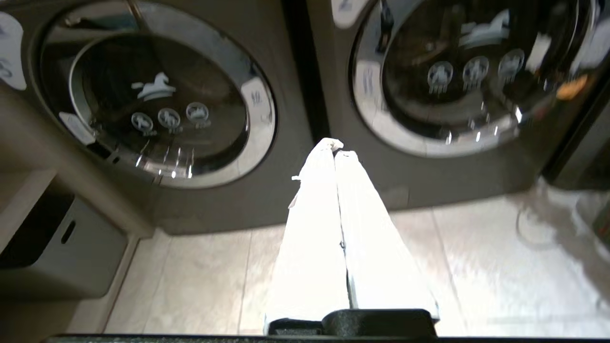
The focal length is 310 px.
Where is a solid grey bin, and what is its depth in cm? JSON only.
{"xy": [56, 252], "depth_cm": 92.5}
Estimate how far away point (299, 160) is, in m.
0.928
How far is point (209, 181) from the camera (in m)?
0.953
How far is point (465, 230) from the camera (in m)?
1.049
